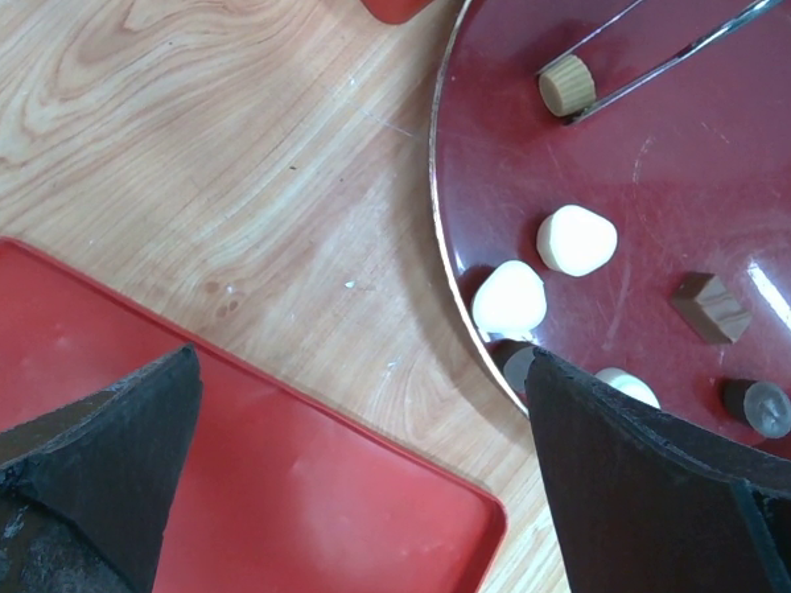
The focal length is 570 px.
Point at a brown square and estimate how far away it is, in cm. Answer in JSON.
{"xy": [712, 308], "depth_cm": 27.5}
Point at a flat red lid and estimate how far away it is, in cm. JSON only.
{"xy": [194, 499], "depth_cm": 23.3}
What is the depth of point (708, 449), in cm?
8.5
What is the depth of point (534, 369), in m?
0.14
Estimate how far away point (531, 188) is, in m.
0.27
